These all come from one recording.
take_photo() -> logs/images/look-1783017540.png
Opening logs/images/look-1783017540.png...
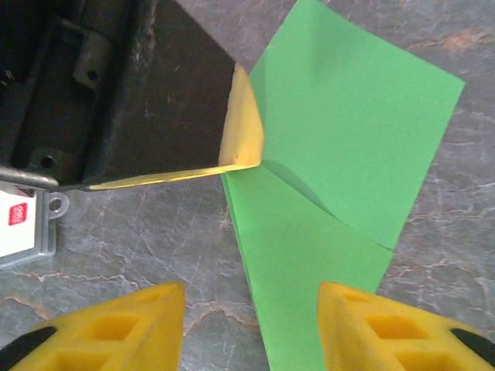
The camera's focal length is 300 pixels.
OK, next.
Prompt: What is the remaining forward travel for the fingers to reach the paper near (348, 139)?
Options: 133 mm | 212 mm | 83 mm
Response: 83 mm

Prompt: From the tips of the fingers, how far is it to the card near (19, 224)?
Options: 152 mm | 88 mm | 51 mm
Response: 152 mm

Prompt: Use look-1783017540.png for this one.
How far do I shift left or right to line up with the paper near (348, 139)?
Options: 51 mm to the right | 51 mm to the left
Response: 51 mm to the right

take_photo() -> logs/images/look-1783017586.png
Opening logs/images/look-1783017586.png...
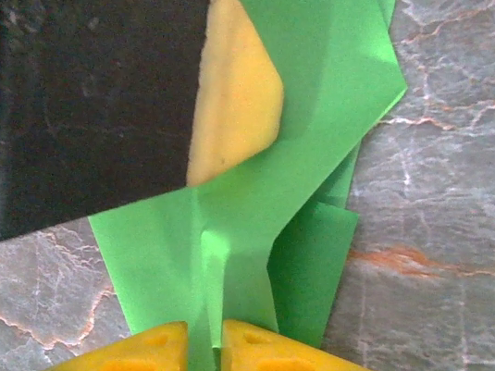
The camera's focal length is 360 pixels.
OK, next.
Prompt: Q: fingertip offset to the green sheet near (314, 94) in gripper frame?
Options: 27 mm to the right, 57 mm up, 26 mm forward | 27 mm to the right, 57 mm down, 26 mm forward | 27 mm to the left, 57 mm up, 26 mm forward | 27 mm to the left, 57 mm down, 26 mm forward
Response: 27 mm to the right, 57 mm up, 26 mm forward

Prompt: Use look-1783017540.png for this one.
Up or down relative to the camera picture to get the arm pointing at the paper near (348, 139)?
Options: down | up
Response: up

